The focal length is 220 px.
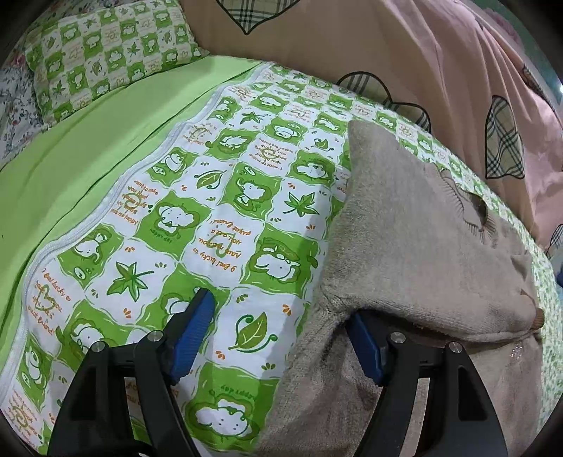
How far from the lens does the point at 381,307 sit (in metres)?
0.091

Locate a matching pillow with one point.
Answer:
(105, 52)

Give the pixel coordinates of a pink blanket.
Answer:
(439, 70)

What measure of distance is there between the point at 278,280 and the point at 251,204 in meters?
0.058

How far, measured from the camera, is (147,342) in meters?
0.067

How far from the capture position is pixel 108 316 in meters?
0.085

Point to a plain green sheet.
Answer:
(88, 150)

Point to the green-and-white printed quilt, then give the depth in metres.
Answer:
(218,196), 0.150 metres

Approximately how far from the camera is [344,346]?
3.88 inches

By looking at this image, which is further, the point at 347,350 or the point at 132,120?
the point at 132,120

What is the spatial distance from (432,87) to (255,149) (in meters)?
0.347

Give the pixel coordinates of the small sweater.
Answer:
[422, 246]

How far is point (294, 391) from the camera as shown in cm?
8.1

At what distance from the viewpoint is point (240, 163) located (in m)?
0.172

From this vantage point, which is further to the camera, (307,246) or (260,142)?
(260,142)

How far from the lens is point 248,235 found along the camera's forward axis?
138 millimetres

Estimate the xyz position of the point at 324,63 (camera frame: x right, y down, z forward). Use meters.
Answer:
(0.084, -0.305, 0.287)

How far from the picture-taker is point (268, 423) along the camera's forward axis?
76 mm

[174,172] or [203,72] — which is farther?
[203,72]

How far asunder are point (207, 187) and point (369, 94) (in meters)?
0.341

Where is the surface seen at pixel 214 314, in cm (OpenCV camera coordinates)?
(-3.3, 4.1, 10.6)

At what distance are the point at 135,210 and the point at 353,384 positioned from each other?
0.172 m
